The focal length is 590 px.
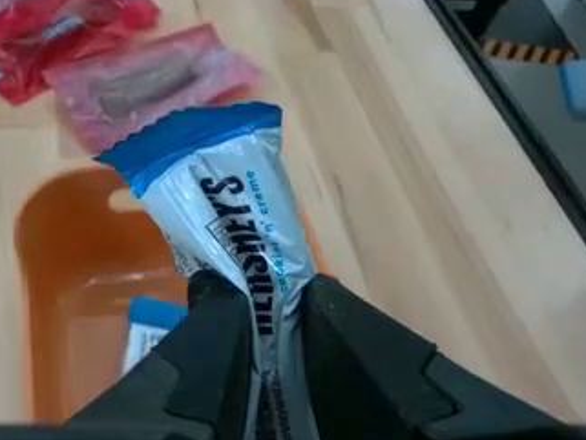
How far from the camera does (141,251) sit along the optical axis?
244 millimetres

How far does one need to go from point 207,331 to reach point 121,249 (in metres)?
0.168

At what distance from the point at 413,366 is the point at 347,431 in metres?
0.015

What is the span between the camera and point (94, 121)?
0.955 ft

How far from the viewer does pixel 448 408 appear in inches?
2.53

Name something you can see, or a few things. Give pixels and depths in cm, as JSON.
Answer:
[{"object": "tray", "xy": [72, 236], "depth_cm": 21.9}]

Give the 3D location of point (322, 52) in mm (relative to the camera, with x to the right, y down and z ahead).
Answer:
(18, -109, 383)

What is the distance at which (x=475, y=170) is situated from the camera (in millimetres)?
356

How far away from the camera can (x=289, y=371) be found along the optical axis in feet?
0.325

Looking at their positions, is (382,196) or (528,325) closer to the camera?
(528,325)

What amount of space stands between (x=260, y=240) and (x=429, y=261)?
21.8cm

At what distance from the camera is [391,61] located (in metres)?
0.398

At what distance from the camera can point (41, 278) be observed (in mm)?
211

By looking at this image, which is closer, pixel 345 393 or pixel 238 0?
pixel 345 393

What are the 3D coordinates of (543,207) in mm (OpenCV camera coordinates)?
(140, -8, 354)

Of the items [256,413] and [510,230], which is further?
[510,230]

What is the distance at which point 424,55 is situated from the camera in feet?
1.349

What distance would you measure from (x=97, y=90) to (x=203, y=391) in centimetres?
26.7
